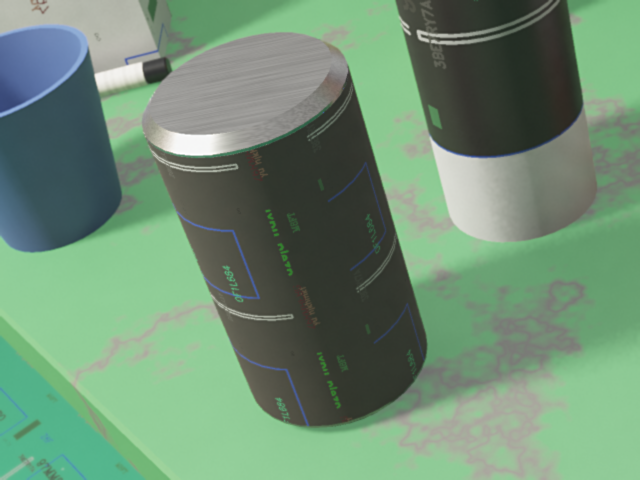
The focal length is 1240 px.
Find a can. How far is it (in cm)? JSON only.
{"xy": [290, 225], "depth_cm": 37.2}
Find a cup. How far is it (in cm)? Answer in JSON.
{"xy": [52, 141], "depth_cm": 52.7}
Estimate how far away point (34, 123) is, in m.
0.517
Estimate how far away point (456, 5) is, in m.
0.421
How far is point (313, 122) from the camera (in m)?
0.359
